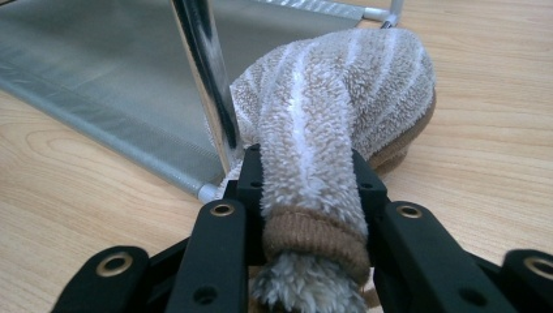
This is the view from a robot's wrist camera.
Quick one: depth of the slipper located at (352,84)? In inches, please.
In camera coordinates, the slipper located at (352,84) has a depth of 4.2 inches.

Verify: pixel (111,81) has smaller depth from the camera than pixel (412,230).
no

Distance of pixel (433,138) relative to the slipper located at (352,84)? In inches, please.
The estimated distance from pixel (433,138) to the slipper located at (352,84) is 4.1 inches.

